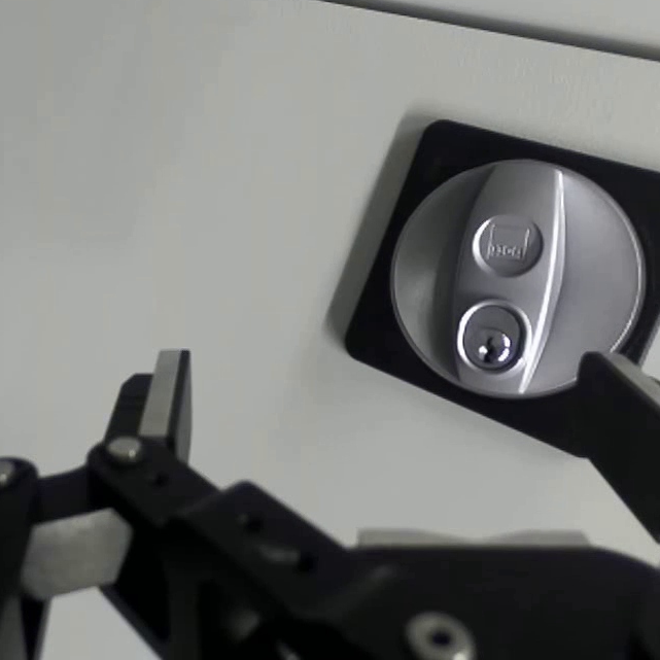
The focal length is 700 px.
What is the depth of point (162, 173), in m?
0.30
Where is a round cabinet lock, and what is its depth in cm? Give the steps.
Pixel: (519, 262)
Endpoints: (416, 352), (613, 202)
Size in the image = √((613 - 416)² + (352 - 202)²) = 248 px
Physical size ≈ 7.5 cm
Distance from the camera = focal length × physical size / size in the image = 700 × 7.5 / 248 = 21.2 cm
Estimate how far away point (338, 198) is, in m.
0.26
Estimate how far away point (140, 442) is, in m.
0.12
